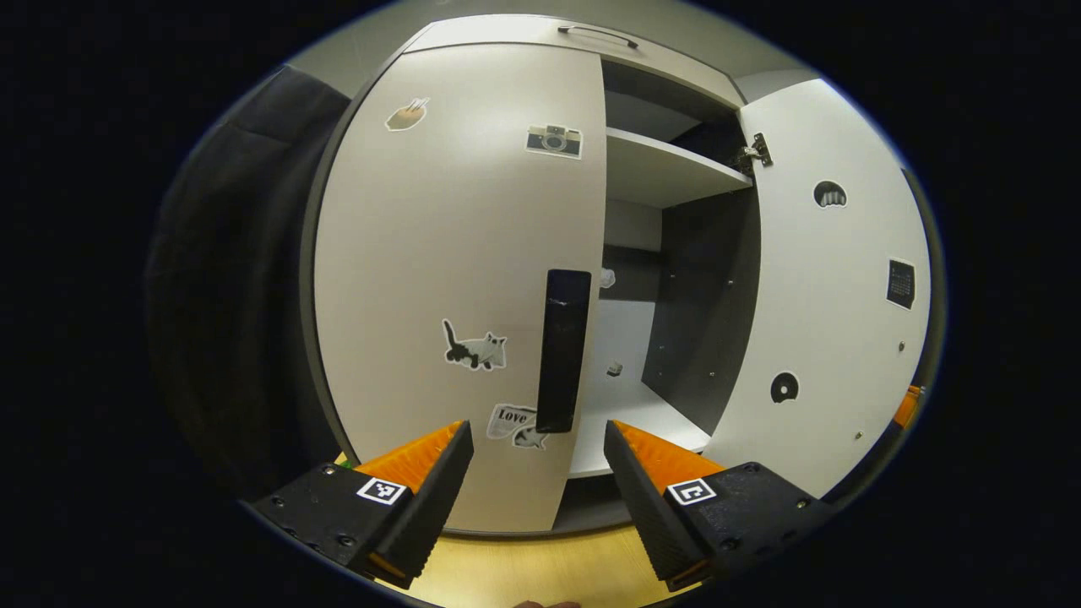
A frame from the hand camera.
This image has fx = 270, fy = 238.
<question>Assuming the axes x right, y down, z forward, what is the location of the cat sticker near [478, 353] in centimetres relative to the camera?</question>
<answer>(-4.8, 4.1, 20.3)</answer>
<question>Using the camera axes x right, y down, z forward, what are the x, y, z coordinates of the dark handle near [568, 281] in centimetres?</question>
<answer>(1.8, -1.8, 16.8)</answer>
